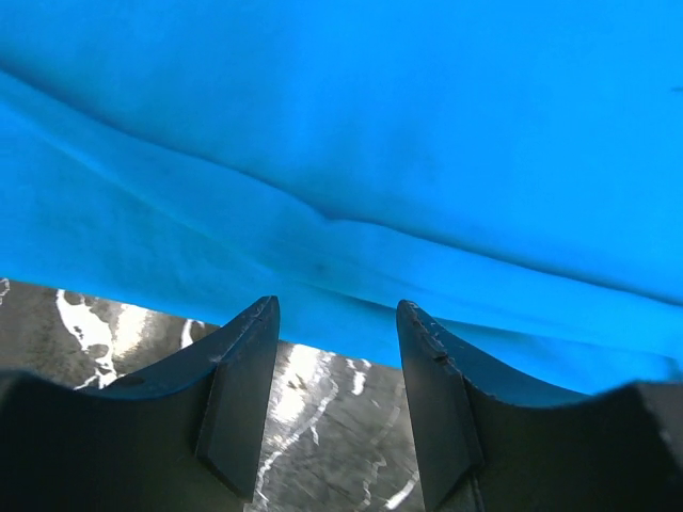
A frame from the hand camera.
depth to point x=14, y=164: 16.8 centimeters
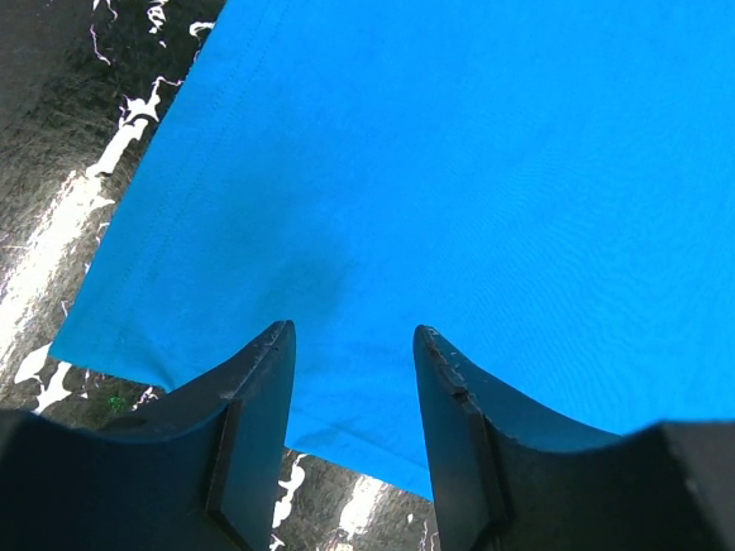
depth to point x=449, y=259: 23.0 centimeters
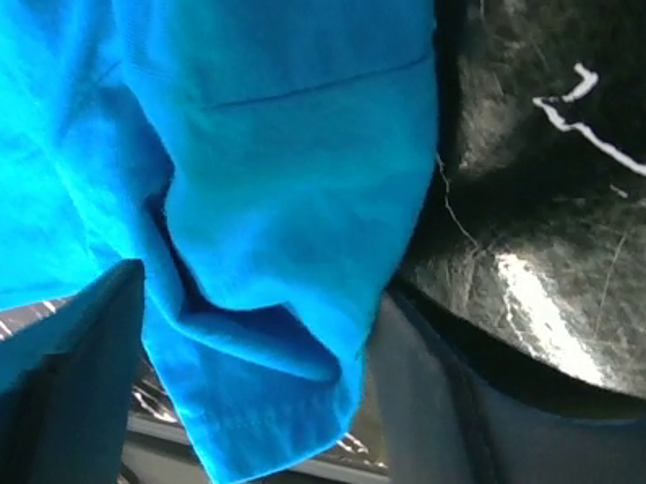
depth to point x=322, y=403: 17.2 centimeters
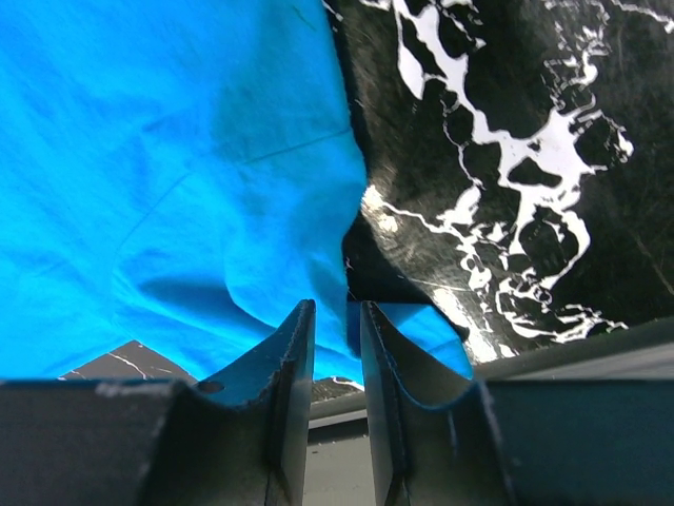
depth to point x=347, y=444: 29.0 centimeters
